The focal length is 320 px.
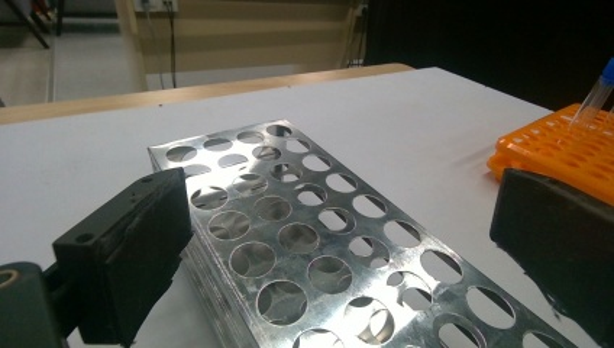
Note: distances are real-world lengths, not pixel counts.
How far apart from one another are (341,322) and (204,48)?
164.7cm

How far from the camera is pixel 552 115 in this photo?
1.304 feet

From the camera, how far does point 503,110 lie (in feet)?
1.733

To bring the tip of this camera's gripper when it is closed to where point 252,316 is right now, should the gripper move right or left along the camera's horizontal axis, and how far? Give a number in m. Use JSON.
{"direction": "left", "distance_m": 0.029}

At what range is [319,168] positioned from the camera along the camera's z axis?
0.208 metres

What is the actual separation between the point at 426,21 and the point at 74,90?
2.136 meters

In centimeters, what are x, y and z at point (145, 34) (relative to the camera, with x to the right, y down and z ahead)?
(-70.7, -61.4, 137.0)

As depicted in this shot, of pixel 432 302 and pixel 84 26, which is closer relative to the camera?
pixel 432 302

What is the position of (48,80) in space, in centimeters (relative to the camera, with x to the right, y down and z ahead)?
(-175.6, -63.6, 212.0)

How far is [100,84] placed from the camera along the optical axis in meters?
2.126

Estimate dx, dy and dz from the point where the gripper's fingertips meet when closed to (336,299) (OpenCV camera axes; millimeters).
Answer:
(2, 47, 12)

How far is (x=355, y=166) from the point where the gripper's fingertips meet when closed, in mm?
234

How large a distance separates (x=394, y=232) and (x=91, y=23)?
4467 mm

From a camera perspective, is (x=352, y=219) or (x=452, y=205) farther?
(x=452, y=205)

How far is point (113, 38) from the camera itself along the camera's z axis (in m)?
3.104

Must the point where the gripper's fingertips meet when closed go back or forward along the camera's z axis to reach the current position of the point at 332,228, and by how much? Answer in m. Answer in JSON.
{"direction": "forward", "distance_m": 0.043}

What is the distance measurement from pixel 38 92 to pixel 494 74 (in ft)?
8.318

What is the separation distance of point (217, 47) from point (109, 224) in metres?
1.680

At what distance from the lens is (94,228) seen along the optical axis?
0.203ft

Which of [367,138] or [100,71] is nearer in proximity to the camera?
[367,138]

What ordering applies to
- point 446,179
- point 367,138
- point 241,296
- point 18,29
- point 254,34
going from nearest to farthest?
point 241,296
point 446,179
point 367,138
point 254,34
point 18,29

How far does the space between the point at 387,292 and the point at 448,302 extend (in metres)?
0.025

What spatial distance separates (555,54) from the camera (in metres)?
1.013

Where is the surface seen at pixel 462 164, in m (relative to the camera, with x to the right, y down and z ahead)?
(0.183, -0.011, 0.367)

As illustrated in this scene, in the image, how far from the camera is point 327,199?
0.173 m

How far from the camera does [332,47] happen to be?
191.1 centimetres

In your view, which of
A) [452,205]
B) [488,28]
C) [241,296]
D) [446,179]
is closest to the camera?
[241,296]
